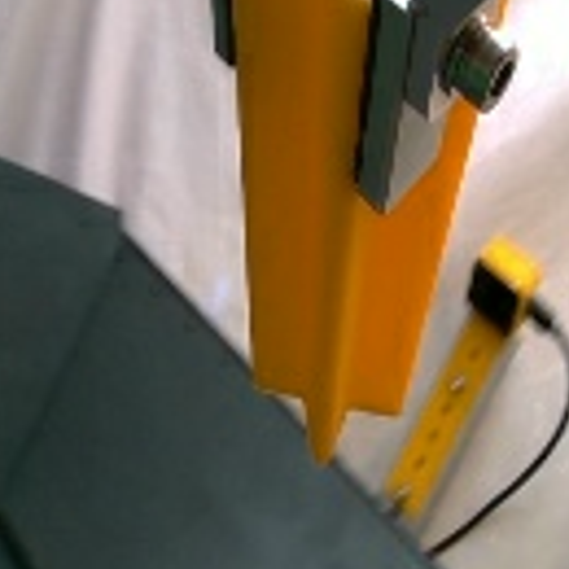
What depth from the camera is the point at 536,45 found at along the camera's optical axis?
0.607 m

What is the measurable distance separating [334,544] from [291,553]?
0.032 metres

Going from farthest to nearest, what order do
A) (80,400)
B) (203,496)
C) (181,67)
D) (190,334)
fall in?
(181,67), (190,334), (80,400), (203,496)

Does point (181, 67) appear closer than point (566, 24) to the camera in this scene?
No

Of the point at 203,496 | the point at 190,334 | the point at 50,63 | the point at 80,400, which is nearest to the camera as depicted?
the point at 203,496

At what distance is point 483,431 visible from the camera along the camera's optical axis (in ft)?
1.925

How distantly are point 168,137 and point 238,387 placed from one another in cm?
31.0

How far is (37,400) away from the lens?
0.537 metres

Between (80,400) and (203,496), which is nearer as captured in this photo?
(203,496)

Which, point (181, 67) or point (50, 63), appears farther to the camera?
point (50, 63)

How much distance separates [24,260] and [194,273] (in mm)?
232

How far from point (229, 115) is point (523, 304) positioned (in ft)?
1.242

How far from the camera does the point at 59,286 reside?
0.569 m

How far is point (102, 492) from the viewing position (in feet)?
1.670

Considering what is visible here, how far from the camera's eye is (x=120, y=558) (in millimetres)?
483

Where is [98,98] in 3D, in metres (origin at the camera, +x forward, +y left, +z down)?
(0.831, 0.229, -0.172)

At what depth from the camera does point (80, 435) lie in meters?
0.532

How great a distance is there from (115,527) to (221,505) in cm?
7.6

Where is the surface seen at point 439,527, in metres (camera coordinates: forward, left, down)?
(0.592, -0.132, 0.154)

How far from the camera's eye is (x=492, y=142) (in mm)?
606

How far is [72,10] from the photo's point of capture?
0.871m

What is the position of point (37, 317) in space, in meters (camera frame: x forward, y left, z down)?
(0.547, 0.198, 0.019)

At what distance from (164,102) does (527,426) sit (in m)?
0.480
